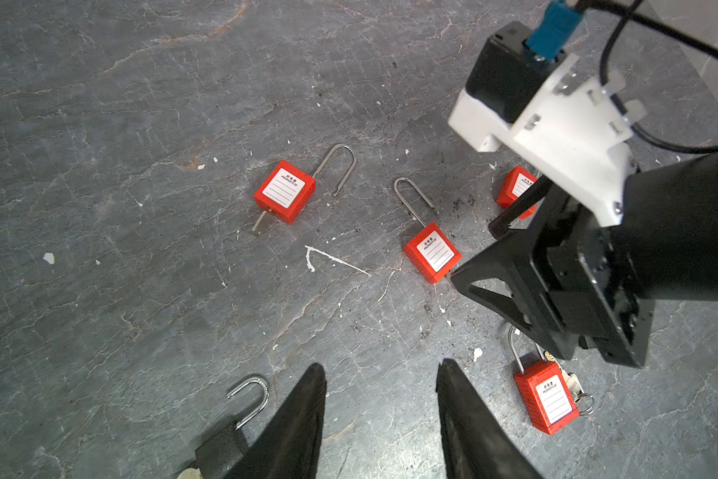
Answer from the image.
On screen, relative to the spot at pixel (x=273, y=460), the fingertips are higher.
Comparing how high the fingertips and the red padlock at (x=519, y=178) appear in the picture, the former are lower.
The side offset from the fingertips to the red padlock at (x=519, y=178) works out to 16.5 cm right.
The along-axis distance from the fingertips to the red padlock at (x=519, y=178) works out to 24.2 cm.
